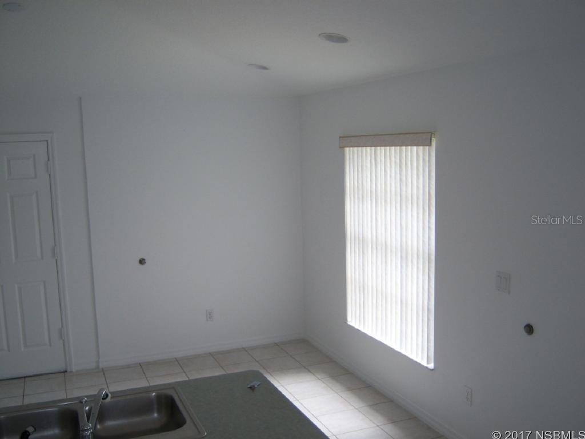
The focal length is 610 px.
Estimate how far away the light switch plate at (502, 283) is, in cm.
340.2
